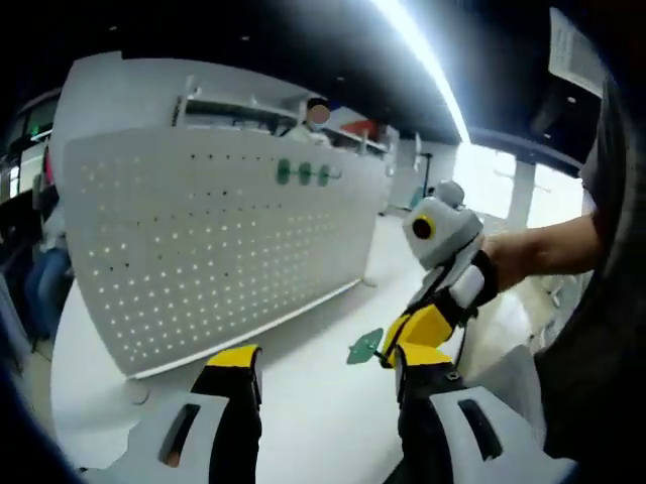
Input: At what distance from the camera does the perforated mounting plate @ (212, 242) appear? Answer in a sentence.
Output: The distance between the lens and the perforated mounting plate @ (212, 242) is 28.0 cm.
Input: Estimate depth: the spot at (224, 88). Answer in a sentence.
Output: Looking through the camera, the spot at (224, 88) is about 199.4 cm away.
Input: Which one's further back, the spot at (332, 411) or the spot at (365, 120)? Answer in a sentence.
Output: Ranking the spot at (332, 411) and the spot at (365, 120) by depth, the farther comes out as the spot at (365, 120).
Input: Guess how far the spot at (495, 162) is from the lens. Answer in a sentence.
Output: Looking through the camera, the spot at (495, 162) is about 348.2 cm away.
Input: Tell me the distance from the viewpoint to the spot at (445, 220). Answer in a sentence.
Output: From where the picture was taken, the spot at (445, 220) is about 17.8 cm away.
